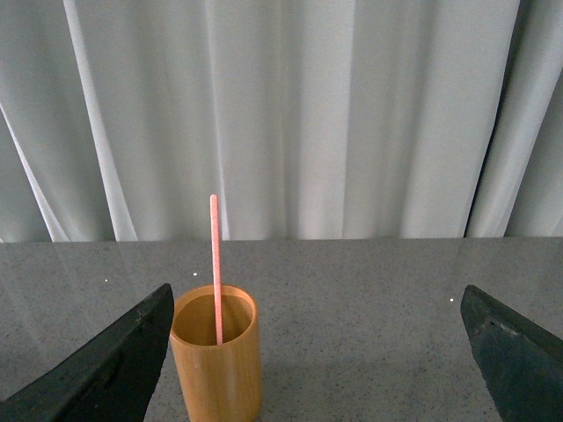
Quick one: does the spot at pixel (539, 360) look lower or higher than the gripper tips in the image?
lower
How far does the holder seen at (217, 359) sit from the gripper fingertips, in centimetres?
roughly 21.5 centimetres
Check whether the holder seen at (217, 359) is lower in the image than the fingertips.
yes
